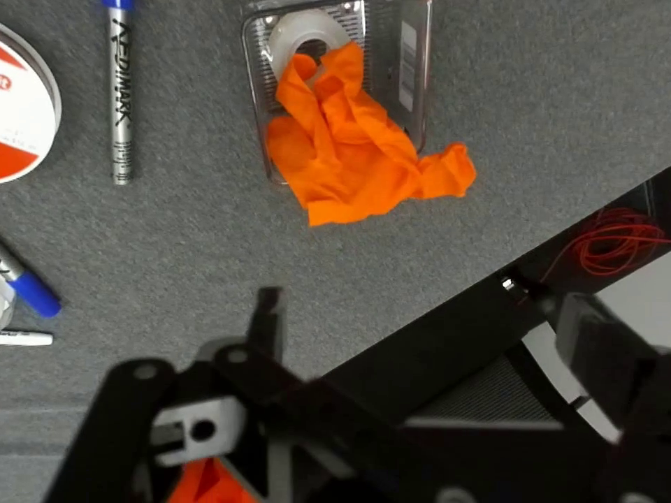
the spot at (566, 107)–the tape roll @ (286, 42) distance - 0.245 meters
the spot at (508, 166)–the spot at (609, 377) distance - 0.345 meters
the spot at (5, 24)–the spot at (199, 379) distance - 0.283 meters
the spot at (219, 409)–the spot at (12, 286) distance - 0.347 meters
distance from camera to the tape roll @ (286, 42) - 0.326 meters
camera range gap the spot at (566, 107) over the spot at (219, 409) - 0.317 meters
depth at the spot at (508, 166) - 0.452 meters
